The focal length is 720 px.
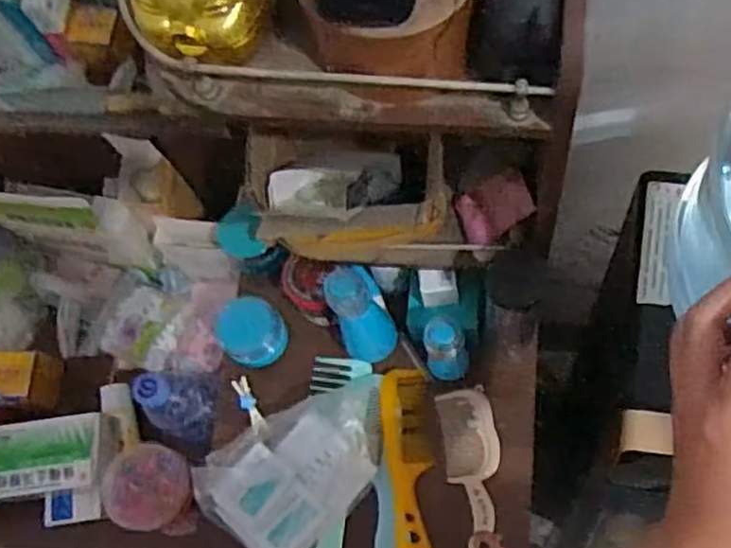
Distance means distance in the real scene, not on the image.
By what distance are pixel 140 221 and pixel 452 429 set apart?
1.451ft

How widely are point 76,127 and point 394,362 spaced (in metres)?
0.416

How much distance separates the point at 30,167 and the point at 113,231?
10.6 cm

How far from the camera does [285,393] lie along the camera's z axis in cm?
77.0

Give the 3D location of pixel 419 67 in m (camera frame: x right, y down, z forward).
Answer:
(0.035, -0.118, 0.428)

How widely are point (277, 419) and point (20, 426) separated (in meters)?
0.347

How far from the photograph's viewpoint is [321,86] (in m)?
0.457

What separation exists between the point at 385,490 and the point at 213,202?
40.4 centimetres

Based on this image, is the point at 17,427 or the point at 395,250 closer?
the point at 395,250

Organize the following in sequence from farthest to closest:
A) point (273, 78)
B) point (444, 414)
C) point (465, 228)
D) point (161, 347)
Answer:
point (161, 347), point (444, 414), point (465, 228), point (273, 78)

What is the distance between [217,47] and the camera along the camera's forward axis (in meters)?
0.441

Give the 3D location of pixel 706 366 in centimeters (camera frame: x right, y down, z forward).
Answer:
(16.8, 4.6, 32.8)

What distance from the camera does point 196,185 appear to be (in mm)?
876

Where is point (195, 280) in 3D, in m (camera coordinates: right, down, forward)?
(-0.196, 0.013, 0.904)

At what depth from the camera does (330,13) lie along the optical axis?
0.395 metres

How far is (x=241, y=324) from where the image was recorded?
74.9cm

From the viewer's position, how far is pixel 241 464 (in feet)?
2.353

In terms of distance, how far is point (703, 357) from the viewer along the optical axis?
1.081ft

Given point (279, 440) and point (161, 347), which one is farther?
point (161, 347)

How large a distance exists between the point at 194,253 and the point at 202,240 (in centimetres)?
1.8

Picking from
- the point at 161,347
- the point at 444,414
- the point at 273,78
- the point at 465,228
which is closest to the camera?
the point at 273,78

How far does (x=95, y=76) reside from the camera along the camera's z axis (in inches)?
43.57
